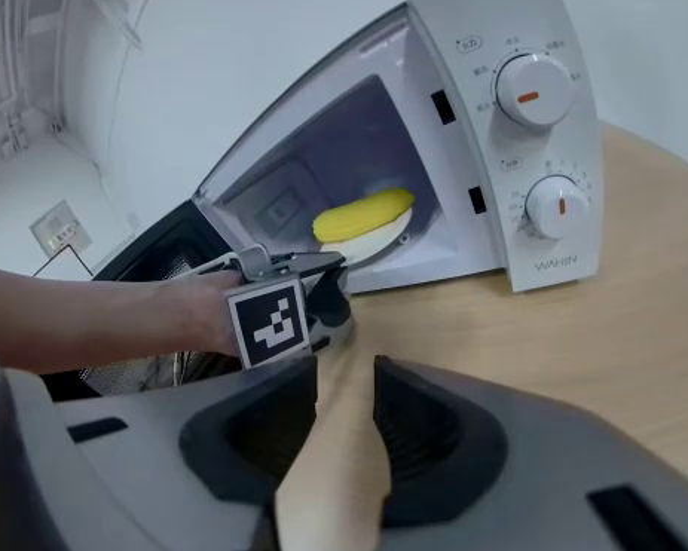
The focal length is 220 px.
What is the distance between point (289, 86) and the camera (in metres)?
0.14

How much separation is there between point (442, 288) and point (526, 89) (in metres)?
0.19

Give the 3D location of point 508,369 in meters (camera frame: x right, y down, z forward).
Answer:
(0.114, 0.069, 0.133)

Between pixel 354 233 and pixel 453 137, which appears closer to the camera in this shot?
pixel 453 137

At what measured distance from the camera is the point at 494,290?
18.4 centimetres

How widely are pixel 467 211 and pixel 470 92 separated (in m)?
0.10

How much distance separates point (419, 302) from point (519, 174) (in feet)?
0.52

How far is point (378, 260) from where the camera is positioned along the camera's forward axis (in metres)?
0.27

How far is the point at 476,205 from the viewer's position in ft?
0.52

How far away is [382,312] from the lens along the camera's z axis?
25.5cm

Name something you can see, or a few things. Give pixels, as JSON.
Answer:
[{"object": "corn", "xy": [363, 219]}]

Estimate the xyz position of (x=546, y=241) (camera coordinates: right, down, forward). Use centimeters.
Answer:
(14.2, -2.0, 12.4)

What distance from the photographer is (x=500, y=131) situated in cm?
9.4

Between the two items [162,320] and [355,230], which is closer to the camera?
[162,320]

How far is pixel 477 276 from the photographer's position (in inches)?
8.09

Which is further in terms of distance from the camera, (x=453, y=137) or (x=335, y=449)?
(x=335, y=449)

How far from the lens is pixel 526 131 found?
86mm

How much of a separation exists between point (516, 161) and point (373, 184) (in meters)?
0.35
